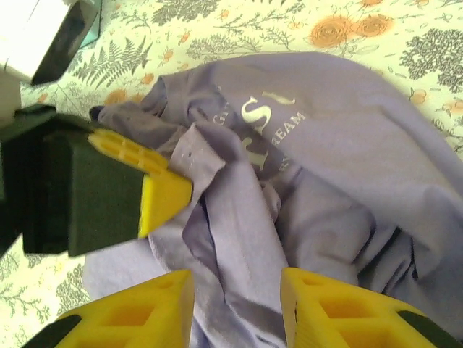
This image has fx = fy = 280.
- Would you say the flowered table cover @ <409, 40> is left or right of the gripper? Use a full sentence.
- Horizontally, the flowered table cover @ <409, 40> is offset from the gripper to the right.
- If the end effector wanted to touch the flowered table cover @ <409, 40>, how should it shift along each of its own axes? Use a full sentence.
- The fingertips will meet the flowered table cover @ <409, 40> after a gripper-frame move of 16.7 cm to the right, 7.4 cm up and 22.2 cm forward.
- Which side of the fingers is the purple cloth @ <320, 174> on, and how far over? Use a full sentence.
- The lateral move that lines the hand up with the purple cloth @ <320, 174> is 5.8 cm to the right.
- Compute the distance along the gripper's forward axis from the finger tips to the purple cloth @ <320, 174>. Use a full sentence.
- The axial distance from the jaws to the purple cloth @ <320, 174> is 10.1 cm.
